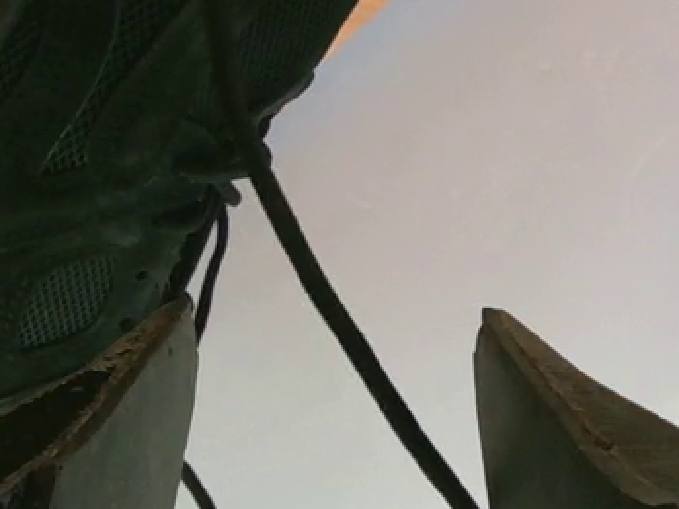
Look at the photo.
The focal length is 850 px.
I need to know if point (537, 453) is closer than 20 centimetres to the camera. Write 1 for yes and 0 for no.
1
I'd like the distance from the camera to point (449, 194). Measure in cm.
roughly 74.8 centimetres
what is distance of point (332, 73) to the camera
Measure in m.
roughly 0.742 metres
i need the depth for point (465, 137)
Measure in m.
roughly 0.733 metres
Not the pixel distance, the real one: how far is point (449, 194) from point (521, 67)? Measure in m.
roughly 0.126 metres
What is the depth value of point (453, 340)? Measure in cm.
roughly 78.1 centimetres
